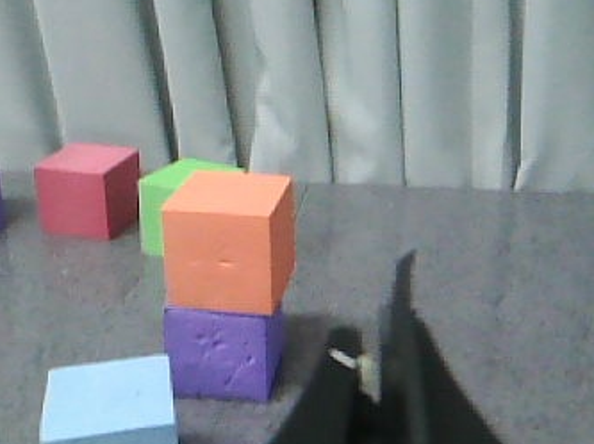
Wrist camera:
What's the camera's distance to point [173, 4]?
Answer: 77.6 centimetres.
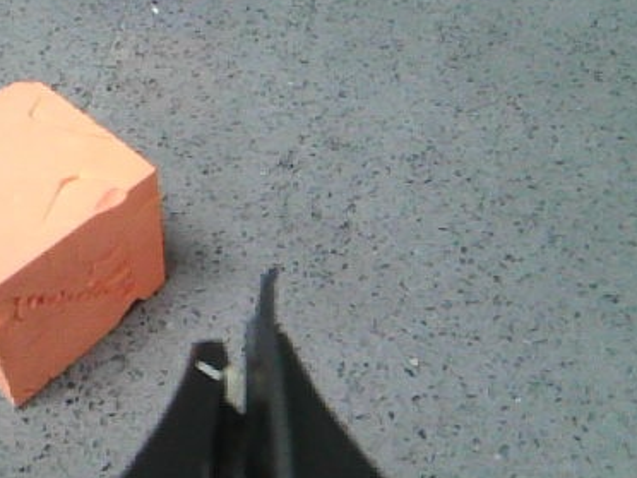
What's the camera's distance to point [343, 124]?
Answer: 34.0 centimetres.
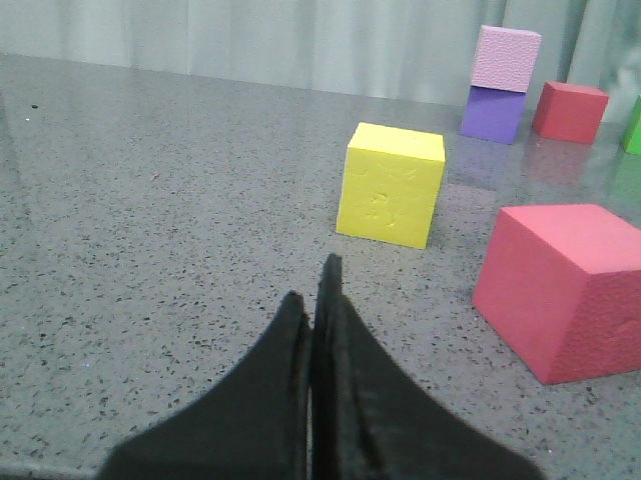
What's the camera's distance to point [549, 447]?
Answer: 19.0 centimetres.
